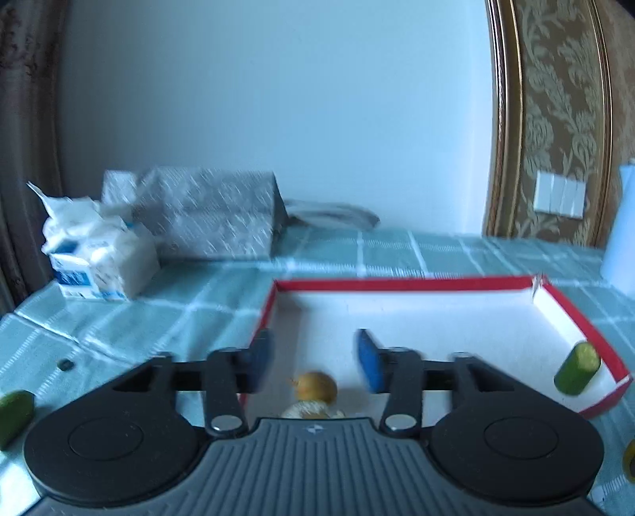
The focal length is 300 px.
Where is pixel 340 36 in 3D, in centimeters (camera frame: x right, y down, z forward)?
(5.8, -50.3, 51.2)

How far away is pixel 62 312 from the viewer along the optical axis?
27.0 cm

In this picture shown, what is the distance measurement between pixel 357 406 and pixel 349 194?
21.31 inches

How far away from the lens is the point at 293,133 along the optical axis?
2.034 feet

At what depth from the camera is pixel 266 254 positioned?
39.4 centimetres

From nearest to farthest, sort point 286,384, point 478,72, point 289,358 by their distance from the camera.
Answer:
1. point 286,384
2. point 289,358
3. point 478,72

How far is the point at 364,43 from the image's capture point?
0.513 meters

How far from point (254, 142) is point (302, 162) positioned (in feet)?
0.399

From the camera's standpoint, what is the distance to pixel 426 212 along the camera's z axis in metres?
0.654

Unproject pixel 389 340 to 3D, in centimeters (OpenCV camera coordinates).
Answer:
(6.7, 6.7, 25.1)

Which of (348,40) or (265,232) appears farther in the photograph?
(348,40)

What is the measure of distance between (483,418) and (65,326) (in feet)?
1.247

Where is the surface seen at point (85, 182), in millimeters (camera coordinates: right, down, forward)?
(-731, -261, 712)

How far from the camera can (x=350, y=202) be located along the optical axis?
2.199ft

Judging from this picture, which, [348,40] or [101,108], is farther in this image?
[101,108]

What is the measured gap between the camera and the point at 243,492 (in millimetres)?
42

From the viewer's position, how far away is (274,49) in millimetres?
541

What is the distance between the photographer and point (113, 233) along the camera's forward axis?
29.0 centimetres

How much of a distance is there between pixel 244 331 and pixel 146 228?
208 millimetres

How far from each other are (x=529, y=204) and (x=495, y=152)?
0.155 m

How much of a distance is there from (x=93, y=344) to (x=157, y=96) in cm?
66.2

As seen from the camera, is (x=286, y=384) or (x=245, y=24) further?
(x=245, y=24)

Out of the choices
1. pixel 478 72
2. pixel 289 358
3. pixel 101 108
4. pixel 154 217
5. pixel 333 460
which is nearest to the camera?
pixel 333 460
